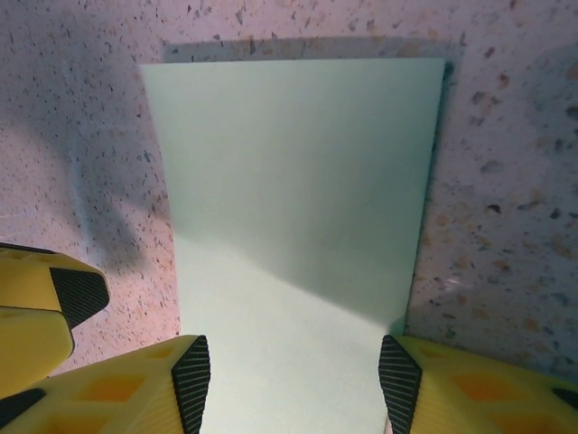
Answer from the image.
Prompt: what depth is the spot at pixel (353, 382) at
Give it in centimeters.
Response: ~10.3 cm.

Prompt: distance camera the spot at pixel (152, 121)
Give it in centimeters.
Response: ~13.4 cm.

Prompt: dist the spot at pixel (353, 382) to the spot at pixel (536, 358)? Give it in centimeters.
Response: ~4.9 cm.

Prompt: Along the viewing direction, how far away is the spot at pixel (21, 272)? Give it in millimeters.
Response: ~144 mm.

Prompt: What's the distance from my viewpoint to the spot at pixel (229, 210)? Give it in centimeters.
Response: ~11.8 cm.

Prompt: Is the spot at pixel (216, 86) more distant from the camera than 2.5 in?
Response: Yes.

